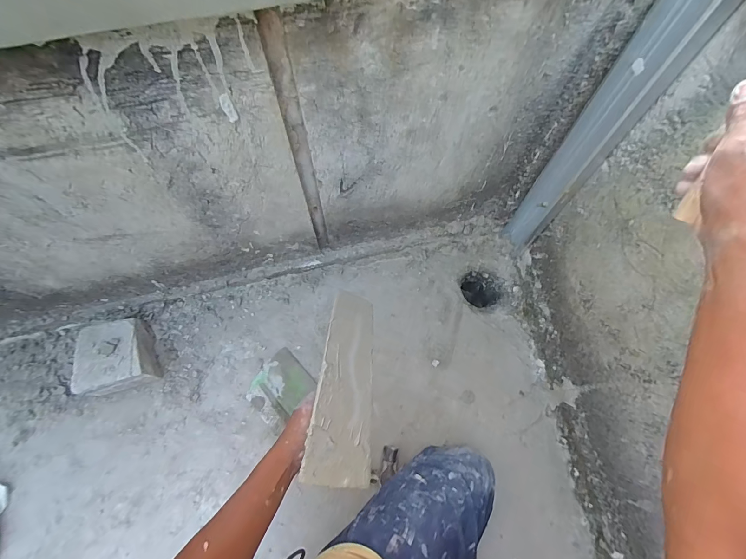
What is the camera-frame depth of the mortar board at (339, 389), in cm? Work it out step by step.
Edge pixels: (368, 300), (330, 487)
Physical size across the view: about 29.9 cm
Size in pixels = sqrt((368 - 330)^2 + (487 - 300)^2) = 191 px
Focal length: about 340 px
Depth = focal length * physical size / size in pixels = 340 * 29.9 / 191 = 53.2 cm
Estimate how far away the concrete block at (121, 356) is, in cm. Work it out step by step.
Edge pixels: (71, 371), (162, 371)
Physical size across the view: about 21.0 cm
Size in pixels = 162 - 71 = 91 px
Depth = focal length * physical size / size in pixels = 340 * 21.0 / 91 = 78.5 cm
